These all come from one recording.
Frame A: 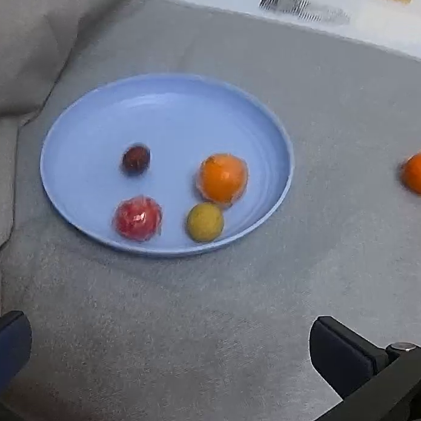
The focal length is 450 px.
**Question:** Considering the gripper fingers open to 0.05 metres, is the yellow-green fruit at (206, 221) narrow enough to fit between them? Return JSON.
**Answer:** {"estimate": true}

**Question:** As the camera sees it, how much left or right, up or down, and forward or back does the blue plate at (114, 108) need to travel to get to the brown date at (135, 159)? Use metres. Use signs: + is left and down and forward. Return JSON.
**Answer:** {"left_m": -0.025, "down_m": 0.053, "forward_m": -0.055}

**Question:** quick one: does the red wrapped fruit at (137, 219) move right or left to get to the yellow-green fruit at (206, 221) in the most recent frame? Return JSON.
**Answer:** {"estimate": "right"}

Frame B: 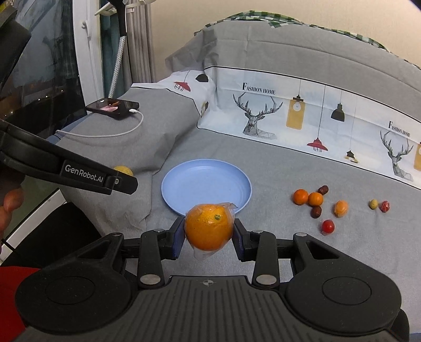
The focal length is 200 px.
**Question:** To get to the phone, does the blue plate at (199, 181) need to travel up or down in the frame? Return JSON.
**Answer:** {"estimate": "up"}

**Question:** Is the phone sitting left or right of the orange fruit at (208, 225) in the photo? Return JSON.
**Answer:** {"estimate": "left"}

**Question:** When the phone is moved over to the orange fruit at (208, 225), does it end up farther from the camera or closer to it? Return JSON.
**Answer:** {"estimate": "closer"}

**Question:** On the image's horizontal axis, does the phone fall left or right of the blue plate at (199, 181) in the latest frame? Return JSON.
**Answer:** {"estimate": "left"}

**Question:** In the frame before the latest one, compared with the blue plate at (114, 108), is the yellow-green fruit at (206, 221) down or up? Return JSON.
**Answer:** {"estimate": "down"}

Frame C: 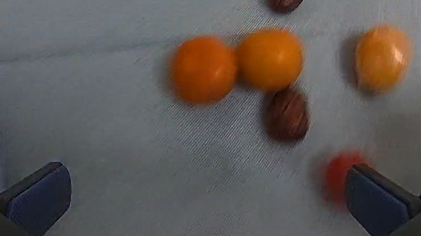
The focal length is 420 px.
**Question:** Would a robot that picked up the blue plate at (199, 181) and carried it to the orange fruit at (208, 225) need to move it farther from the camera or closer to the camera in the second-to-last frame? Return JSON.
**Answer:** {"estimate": "closer"}

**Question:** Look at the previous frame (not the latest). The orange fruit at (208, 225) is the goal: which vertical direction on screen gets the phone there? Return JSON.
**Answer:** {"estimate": "down"}

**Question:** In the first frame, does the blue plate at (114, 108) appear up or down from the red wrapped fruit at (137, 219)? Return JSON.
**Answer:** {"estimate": "up"}

